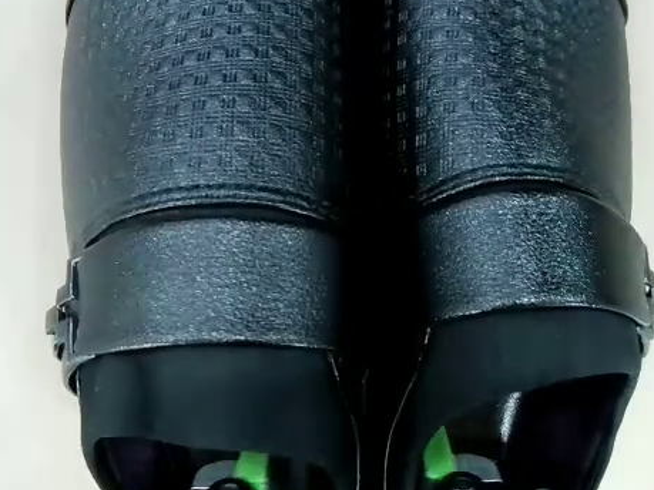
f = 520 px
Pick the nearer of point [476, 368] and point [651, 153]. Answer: point [476, 368]
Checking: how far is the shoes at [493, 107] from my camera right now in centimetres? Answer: 10.0 cm
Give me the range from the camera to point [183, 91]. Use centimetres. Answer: 9.6 cm
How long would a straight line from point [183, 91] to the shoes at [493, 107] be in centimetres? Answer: 6.2 cm
